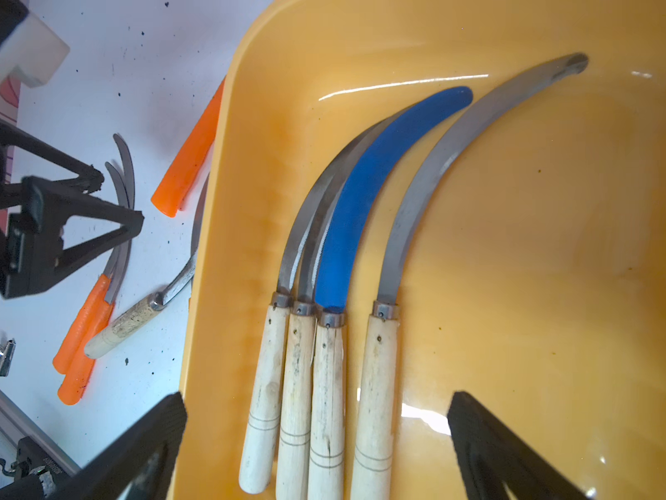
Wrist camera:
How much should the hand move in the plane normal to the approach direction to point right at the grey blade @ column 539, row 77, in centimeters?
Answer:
Right by 12.0 cm, up by 9.9 cm
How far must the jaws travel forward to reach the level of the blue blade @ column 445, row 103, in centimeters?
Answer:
13.7 cm
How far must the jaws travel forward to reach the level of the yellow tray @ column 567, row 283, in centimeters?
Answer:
6.7 cm
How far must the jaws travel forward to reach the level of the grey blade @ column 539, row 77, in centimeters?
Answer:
11.7 cm
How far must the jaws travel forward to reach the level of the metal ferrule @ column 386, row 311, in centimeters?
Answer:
7.9 cm
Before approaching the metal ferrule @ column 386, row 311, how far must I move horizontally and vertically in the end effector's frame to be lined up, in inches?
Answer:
Right by 1.6 in, down by 0.9 in
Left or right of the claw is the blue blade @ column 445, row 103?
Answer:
Right
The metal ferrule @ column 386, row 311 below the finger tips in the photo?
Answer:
No
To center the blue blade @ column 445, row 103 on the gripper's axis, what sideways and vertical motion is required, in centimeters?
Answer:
Right by 7.8 cm, up by 8.7 cm
